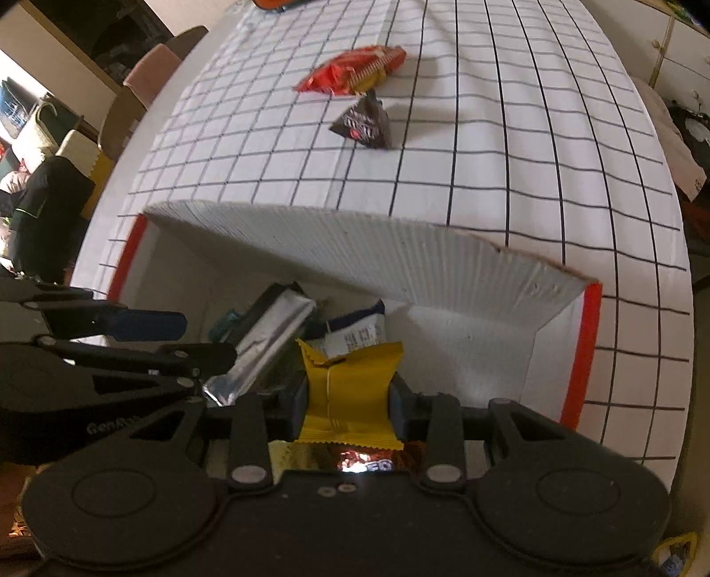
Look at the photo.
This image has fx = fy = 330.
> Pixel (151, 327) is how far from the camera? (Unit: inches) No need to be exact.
7
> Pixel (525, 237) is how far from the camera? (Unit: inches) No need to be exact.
9
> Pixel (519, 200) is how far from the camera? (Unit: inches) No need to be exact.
9
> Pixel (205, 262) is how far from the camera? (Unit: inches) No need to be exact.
11
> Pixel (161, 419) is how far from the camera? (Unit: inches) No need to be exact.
3
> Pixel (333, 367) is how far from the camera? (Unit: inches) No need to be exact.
5
